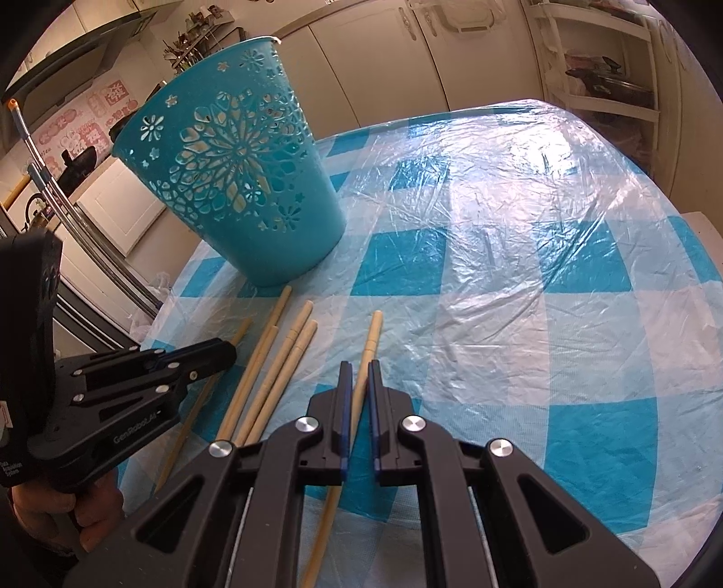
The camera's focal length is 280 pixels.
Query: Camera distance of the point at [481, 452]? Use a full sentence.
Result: In camera coordinates, the point at [481, 452] has a depth of 6.7 centimetres.
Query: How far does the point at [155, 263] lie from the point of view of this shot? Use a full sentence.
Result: The distance between the lens and the point at [155, 263] is 93.2 centimetres.
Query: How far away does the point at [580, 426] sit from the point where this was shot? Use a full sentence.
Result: The point at [580, 426] lies at roughly 7.5 centimetres from the camera.
